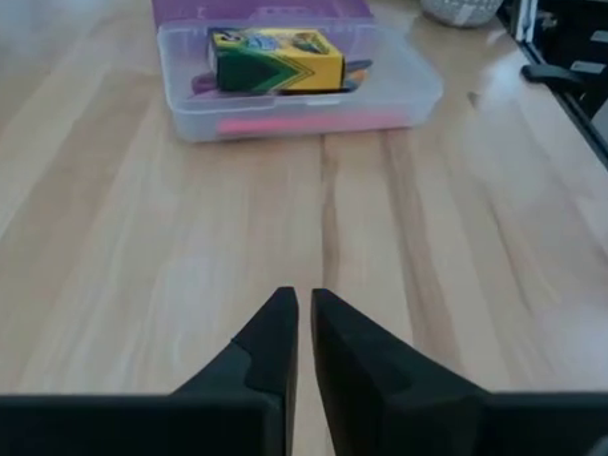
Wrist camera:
- viewer distance to point 343,234: 27 cm
- point 19,145 distance from lens: 28 cm
- farther one between point 405,144 and point 83,374: Point 405,144
- depth to point 518,24: 52 cm
- range to point 431,182: 32 cm
- line length point 19,145 to point 343,234: 23 cm
